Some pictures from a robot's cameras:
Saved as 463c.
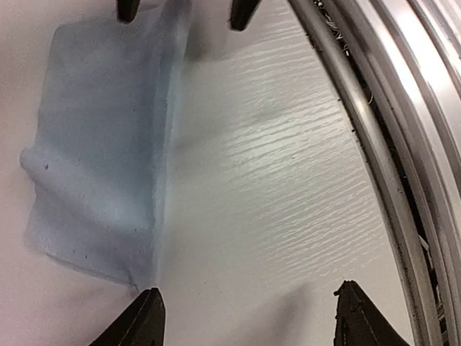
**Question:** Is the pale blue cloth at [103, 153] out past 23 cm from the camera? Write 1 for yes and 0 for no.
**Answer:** 0

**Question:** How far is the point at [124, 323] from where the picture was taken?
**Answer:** 7.2 cm from the camera.

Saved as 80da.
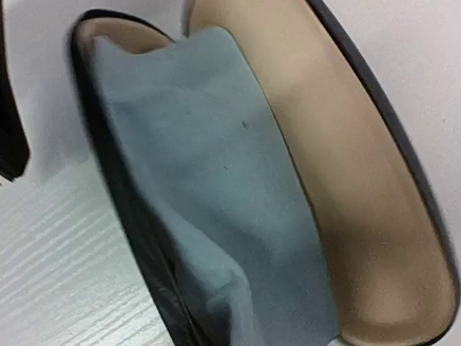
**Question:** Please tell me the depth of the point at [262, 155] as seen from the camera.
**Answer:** About 13.7 cm.

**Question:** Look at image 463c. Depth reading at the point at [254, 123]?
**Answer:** 13.0 cm, roughly.

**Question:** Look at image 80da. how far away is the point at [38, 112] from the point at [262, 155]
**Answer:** Looks like 10.8 cm.

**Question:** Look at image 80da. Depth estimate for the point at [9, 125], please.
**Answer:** 10.8 cm, roughly.

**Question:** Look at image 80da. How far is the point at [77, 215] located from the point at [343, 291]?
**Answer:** ~11.4 cm

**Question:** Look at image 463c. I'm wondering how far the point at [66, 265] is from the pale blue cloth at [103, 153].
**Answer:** Best guess: 5.7 cm.

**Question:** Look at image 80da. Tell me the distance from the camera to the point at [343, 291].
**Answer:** I'd estimate 12.7 cm.

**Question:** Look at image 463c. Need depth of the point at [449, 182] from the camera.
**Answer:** Roughly 12.1 cm from the viewpoint.

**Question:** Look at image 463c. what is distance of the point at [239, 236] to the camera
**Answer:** Roughly 12.4 cm from the viewpoint.

